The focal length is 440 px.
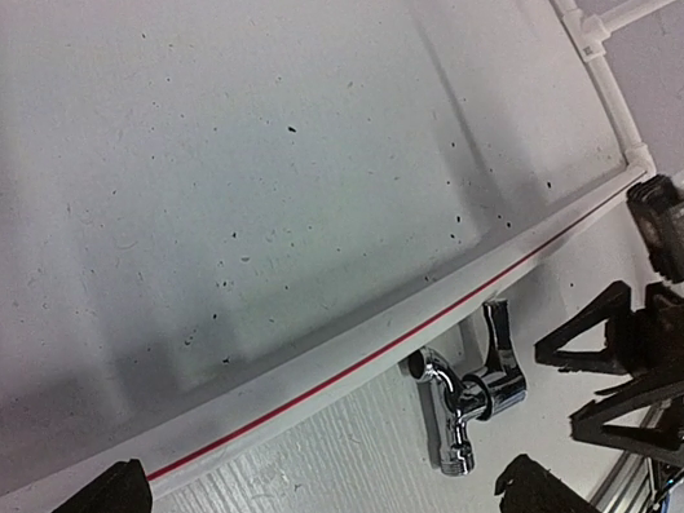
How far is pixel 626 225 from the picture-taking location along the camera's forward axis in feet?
1.429

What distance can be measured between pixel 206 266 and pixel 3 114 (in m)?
0.119

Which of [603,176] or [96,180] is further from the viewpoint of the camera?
[603,176]

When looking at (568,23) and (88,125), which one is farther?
(568,23)

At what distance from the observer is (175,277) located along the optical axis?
0.584 ft

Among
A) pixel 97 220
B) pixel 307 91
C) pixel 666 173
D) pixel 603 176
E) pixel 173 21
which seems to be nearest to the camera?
pixel 97 220

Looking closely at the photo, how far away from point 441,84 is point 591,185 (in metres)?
0.216

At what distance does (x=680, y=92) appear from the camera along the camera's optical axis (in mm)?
458

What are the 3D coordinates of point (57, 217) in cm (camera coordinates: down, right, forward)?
(-1.7, -11.7, 15.5)

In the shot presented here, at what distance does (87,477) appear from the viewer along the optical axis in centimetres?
12.5

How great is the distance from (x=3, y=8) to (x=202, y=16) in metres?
0.109

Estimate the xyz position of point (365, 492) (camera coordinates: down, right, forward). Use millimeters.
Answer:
(121, 12, 203)

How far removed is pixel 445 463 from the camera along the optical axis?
22.2 centimetres

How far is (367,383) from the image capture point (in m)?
0.216

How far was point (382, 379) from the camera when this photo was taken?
0.221 meters

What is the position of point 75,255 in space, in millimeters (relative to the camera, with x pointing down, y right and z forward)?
(-1, -108, 157)

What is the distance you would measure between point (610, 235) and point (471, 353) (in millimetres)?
263

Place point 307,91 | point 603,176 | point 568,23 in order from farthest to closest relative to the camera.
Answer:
point 568,23 → point 603,176 → point 307,91

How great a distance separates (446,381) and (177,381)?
0.137m

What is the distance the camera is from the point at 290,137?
22.2cm

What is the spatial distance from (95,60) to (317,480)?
0.749 feet

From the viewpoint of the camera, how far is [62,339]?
148 millimetres

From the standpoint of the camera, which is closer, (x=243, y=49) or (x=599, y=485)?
(x=243, y=49)
